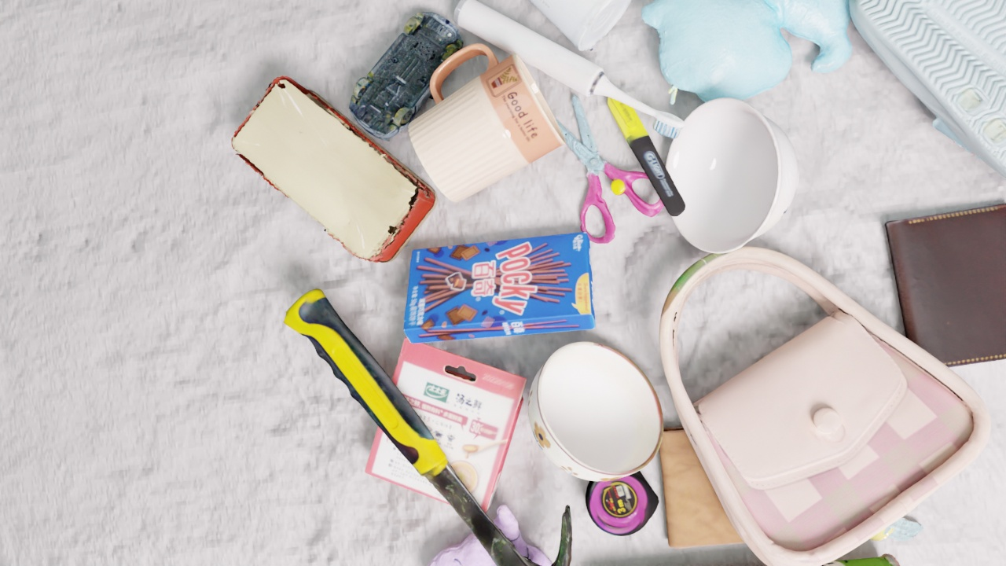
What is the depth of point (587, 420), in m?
0.56
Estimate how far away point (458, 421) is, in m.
0.61
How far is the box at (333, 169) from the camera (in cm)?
62.7
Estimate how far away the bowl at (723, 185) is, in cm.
56.7
